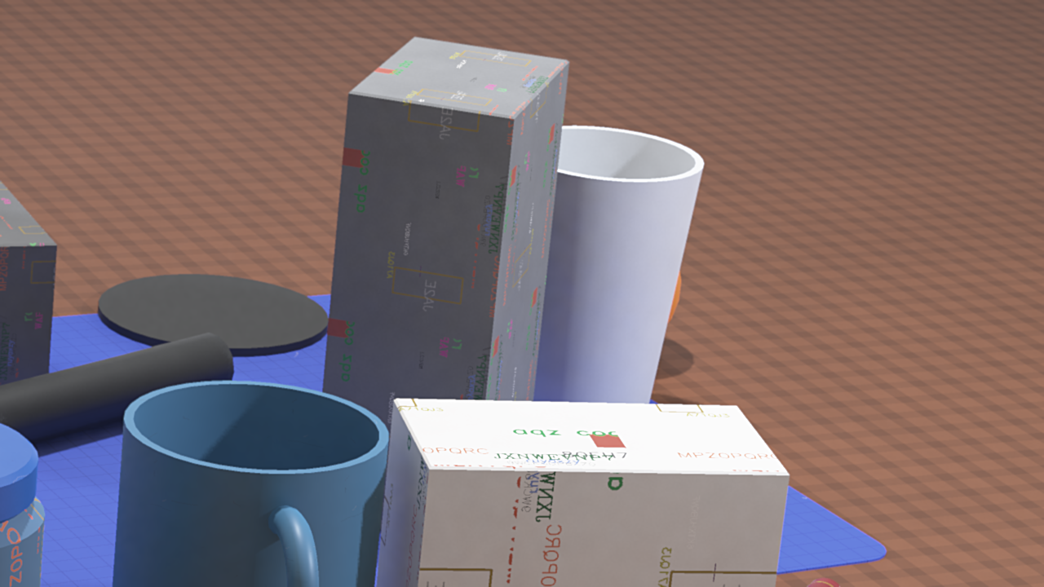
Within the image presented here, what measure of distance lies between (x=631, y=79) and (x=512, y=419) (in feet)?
2.659

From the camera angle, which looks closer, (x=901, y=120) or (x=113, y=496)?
(x=113, y=496)

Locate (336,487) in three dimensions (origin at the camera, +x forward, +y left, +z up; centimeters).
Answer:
(116.2, 5.9, -6.2)

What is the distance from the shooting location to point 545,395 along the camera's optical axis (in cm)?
144.1

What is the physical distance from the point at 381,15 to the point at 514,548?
0.947m

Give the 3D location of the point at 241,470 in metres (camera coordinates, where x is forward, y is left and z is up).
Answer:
(1.150, 0.088, -0.055)

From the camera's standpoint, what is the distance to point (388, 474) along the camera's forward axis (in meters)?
1.236

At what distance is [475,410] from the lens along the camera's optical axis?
4.027 ft

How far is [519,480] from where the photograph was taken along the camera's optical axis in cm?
118.0

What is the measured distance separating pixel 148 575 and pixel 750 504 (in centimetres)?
19.7

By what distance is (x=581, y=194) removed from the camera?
1.404 meters

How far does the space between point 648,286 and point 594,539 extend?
0.248m

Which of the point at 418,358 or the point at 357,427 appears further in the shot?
the point at 418,358

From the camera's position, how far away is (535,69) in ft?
4.417

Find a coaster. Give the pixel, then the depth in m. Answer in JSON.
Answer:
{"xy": [215, 311], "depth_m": 1.544}

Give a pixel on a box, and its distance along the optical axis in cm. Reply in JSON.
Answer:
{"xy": [444, 227], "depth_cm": 129.7}

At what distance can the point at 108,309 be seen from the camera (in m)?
1.533

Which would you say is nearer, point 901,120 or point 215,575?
point 215,575

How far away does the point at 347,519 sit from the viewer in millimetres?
1169
